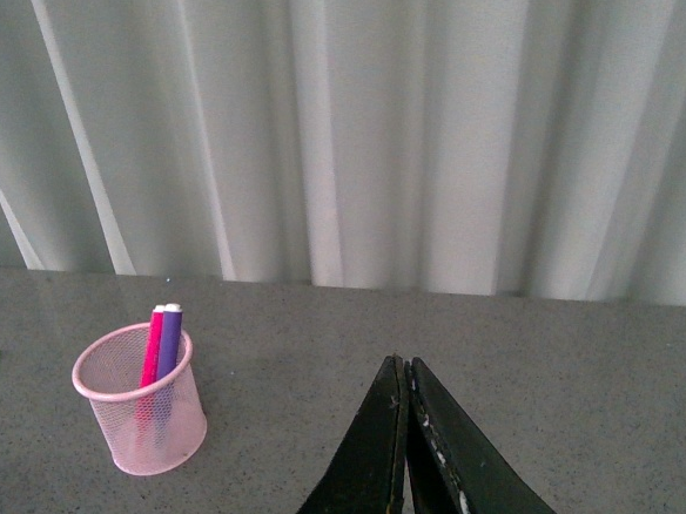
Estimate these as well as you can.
> depth of pixel column 311, row 327
In inches, please. Number only.
22.6
> Point to the cup, then give the depth in inches.
column 142, row 412, 13.9 inches
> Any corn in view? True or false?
false
